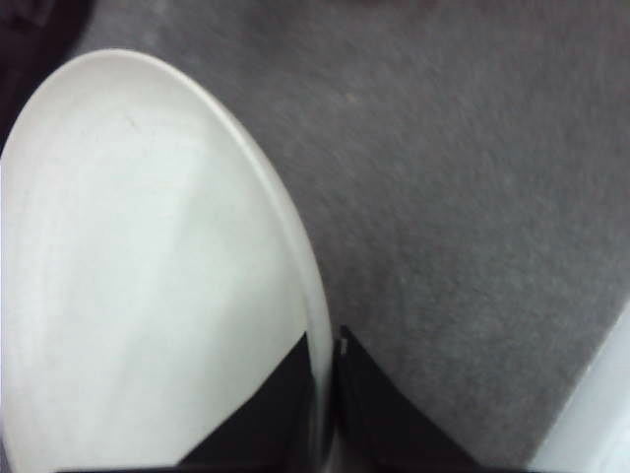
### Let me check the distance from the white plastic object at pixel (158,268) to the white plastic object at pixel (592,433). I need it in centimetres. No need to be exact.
17

